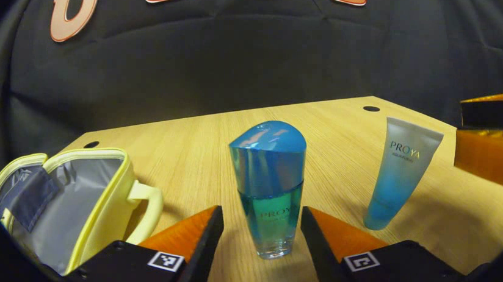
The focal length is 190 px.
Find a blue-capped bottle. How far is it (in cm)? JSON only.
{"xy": [268, 189], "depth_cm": 10.1}
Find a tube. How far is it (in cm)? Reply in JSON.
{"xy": [398, 170], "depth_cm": 14.0}
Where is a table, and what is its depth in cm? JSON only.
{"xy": [215, 147], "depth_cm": 38.6}
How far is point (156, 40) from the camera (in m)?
0.440
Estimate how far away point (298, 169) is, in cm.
10.4
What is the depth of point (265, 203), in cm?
10.5
